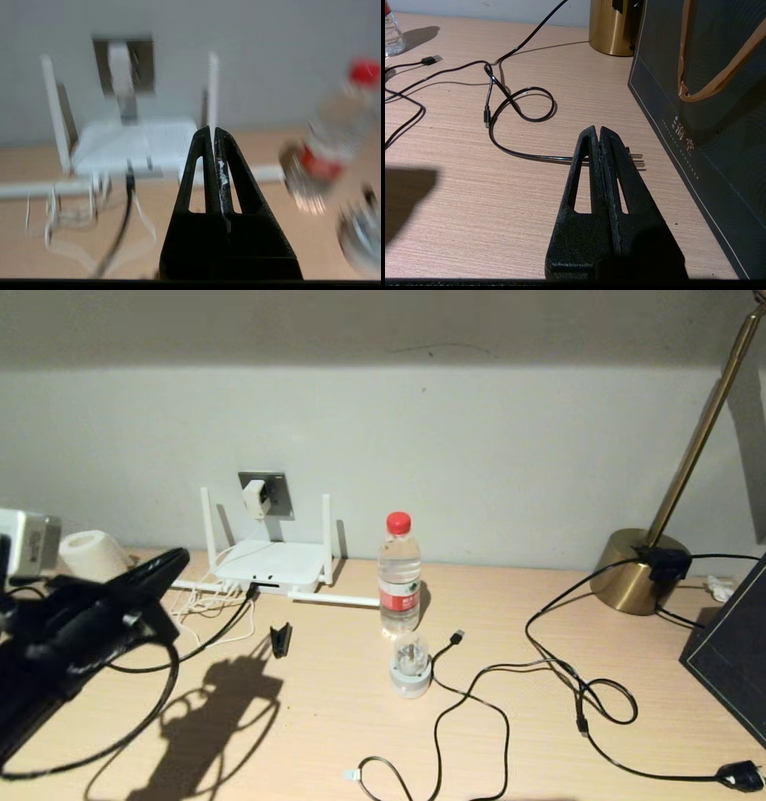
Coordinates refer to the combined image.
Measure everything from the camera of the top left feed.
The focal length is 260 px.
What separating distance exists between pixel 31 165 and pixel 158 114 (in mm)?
250

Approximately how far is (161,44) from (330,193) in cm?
36.6

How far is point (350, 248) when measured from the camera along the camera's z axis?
32.8cm

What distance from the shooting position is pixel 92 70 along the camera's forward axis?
44.4 cm

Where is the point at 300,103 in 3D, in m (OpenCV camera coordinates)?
(0.243, -0.088, 0.566)

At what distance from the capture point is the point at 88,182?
1.336ft

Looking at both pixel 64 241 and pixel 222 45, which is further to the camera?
pixel 222 45

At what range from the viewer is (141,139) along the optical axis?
43.6cm

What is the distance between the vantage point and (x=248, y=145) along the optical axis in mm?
493

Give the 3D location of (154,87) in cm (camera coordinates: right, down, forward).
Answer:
(-6.7, -10.4, 48.5)

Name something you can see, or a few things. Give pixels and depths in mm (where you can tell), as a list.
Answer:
- ethernet cable [129, 187]
- adapter [120, 69]: 376 mm
- router [134, 144]: 427 mm

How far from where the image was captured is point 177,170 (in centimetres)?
39.9

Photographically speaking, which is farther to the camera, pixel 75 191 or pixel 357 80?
pixel 75 191

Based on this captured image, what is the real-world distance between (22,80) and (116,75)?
0.605 ft

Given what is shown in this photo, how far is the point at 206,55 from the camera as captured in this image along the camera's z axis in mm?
462

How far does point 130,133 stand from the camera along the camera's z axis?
48.1 centimetres

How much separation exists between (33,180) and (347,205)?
0.501m

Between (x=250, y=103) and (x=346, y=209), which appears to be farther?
(x=250, y=103)
